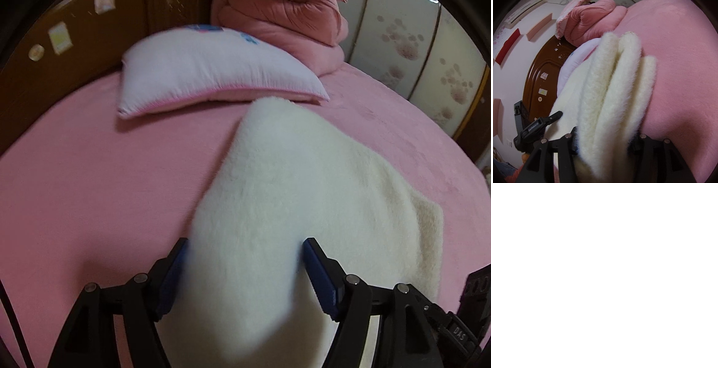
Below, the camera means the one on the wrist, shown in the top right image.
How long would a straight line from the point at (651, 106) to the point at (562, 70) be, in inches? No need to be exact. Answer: 22in
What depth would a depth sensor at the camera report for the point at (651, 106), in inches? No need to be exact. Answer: 4in
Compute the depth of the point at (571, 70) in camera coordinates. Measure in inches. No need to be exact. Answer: 17in
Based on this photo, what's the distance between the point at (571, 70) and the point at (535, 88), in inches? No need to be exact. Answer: 21in
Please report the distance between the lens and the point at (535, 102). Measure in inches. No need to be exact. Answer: 25in
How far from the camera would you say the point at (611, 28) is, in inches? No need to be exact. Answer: 21in
